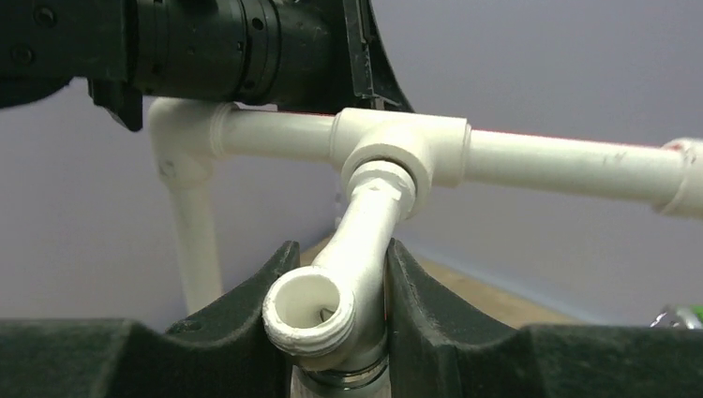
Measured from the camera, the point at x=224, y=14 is 17.6 cm away.
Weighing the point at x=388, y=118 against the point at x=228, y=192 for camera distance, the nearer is the point at x=388, y=118.
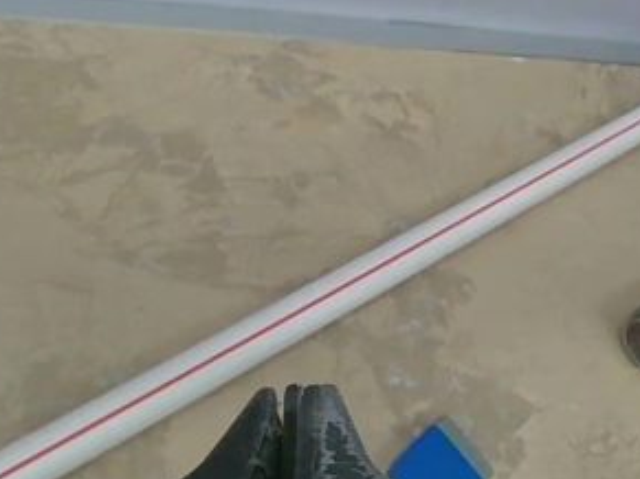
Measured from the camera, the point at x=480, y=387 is 56.5 cm away.
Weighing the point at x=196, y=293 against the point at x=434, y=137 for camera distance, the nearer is the point at x=196, y=293.
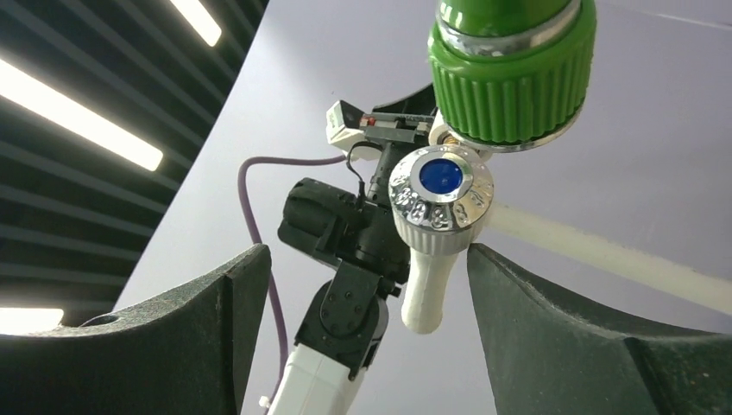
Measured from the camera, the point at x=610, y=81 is 60.4 cm away.
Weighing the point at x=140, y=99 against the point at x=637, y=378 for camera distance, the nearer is the point at x=637, y=378.
